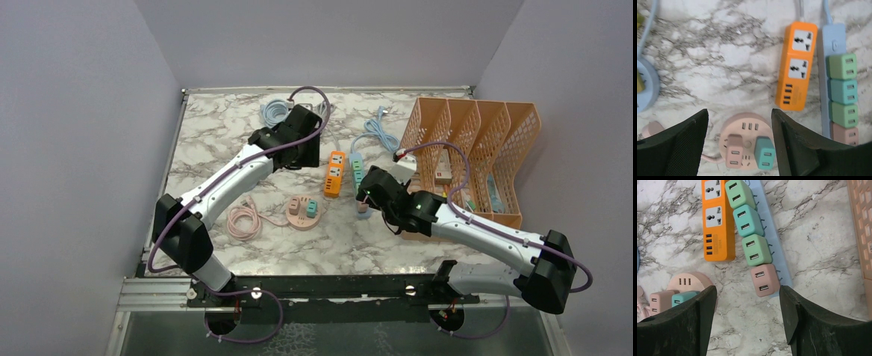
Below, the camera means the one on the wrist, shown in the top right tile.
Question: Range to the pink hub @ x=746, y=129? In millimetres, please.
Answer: 303 millimetres

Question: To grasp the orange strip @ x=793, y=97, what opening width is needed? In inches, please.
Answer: 2.2 inches

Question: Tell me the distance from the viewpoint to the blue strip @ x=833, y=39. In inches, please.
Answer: 11.5 inches

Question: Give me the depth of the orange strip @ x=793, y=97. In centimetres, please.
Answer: 30.0 centimetres

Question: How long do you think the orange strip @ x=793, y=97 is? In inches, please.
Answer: 6.2 inches

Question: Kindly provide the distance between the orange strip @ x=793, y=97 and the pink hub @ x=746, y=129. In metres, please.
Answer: 0.105 metres

